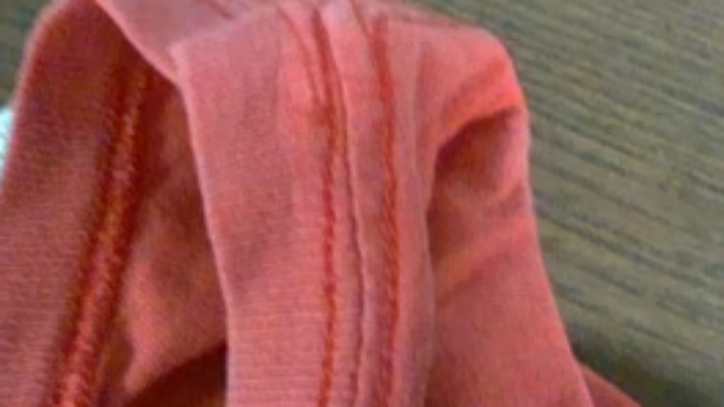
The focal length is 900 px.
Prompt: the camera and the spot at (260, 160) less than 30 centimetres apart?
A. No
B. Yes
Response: B

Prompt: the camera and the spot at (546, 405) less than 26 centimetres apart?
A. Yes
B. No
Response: A

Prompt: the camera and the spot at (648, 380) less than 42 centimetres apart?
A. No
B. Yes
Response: B

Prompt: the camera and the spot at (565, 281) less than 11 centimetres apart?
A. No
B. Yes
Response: A

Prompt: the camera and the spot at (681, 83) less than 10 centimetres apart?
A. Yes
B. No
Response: B

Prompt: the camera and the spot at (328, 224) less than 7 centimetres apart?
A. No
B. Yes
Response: A

